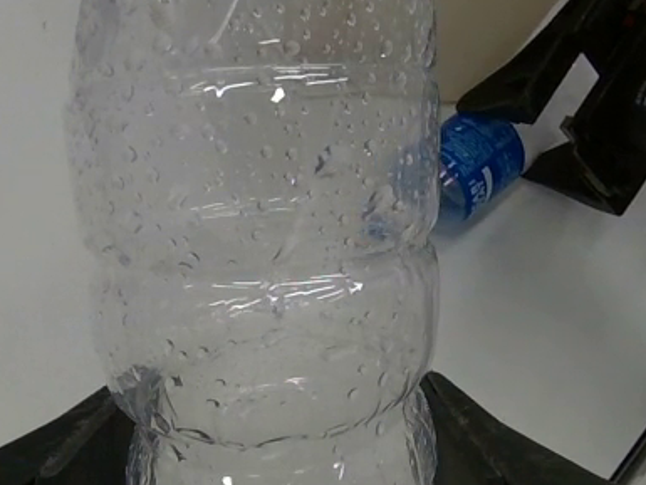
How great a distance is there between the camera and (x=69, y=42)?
486mm

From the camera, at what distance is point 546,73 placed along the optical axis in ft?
1.32

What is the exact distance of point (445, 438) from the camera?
103mm

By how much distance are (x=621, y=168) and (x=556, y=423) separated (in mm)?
173

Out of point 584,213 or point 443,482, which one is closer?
point 443,482

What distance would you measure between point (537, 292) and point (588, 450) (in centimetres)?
11.6

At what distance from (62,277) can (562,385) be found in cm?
34.1

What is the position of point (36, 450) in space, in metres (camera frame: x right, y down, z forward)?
(-0.042, 0.031, 0.093)

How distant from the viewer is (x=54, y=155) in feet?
1.45

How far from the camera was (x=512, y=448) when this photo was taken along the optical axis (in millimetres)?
93

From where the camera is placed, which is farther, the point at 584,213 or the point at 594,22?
the point at 584,213

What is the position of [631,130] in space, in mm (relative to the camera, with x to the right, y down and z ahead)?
(185, -66, 401)

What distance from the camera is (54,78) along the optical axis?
47.0 centimetres

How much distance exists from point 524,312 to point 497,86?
158 millimetres

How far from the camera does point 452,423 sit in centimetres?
10.4

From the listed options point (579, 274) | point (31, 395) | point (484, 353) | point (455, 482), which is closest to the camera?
point (455, 482)

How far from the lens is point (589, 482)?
0.08 meters

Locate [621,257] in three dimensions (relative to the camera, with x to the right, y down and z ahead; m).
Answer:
(0.232, 0.012, 0.512)

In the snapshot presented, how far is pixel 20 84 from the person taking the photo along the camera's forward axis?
1.515ft

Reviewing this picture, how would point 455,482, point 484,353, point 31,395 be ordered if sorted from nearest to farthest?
point 455,482, point 31,395, point 484,353

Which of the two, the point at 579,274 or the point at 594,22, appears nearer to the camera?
the point at 594,22

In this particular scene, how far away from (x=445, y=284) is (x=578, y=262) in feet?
0.37

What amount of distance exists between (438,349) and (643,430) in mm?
157
